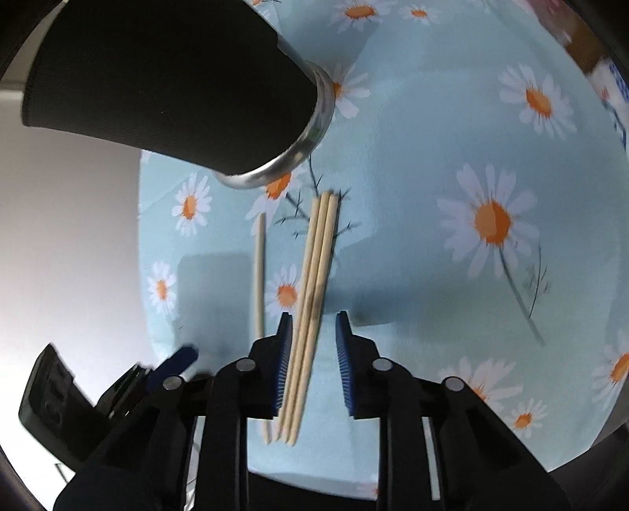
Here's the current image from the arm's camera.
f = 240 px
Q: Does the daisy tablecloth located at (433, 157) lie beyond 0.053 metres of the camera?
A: yes
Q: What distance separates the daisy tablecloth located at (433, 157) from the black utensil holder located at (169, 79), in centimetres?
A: approximately 13.1 centimetres
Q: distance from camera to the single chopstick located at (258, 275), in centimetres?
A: approximately 16.1 centimetres
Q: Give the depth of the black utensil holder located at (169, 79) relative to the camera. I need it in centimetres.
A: approximately 6.0 centimetres
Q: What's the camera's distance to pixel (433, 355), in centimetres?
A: approximately 11.2 centimetres
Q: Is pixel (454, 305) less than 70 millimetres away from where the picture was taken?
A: no
